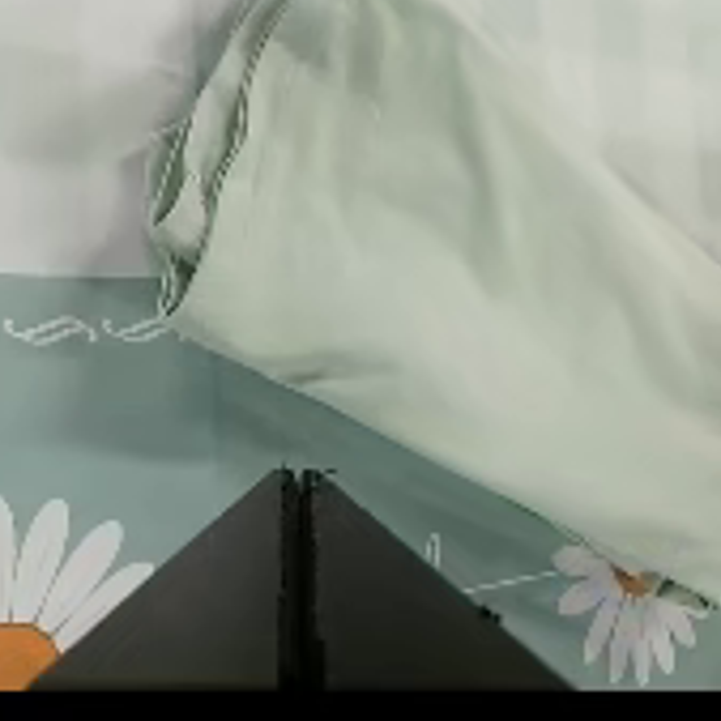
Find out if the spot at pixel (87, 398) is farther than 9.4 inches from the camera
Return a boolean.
true

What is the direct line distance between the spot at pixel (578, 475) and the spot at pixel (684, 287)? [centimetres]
~12.6 centimetres

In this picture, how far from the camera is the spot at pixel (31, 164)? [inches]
13.3 inches.

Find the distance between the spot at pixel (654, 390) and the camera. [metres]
Depth: 0.518 metres.

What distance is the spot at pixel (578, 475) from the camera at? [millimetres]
Roughly 481 millimetres from the viewpoint.

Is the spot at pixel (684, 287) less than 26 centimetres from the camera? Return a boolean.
false

